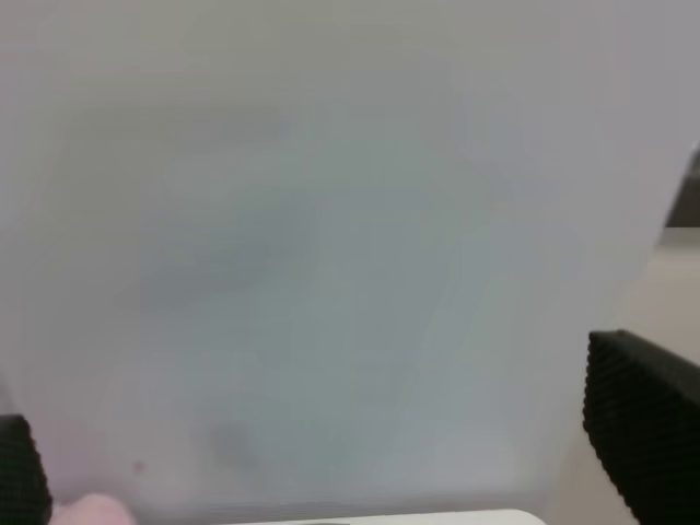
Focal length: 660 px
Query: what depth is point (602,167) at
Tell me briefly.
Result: Approximately 377 millimetres.
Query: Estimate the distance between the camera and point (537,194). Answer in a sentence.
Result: That's 380 millimetres.
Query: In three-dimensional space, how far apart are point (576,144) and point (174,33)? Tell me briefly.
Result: roughly 218 millimetres
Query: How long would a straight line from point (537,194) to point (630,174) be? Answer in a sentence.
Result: I'd say 56 millimetres.
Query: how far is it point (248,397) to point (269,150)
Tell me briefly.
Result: About 186 millimetres.
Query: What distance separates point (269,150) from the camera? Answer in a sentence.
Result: Its depth is about 343 millimetres.
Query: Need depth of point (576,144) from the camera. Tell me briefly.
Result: Depth: 365 millimetres.
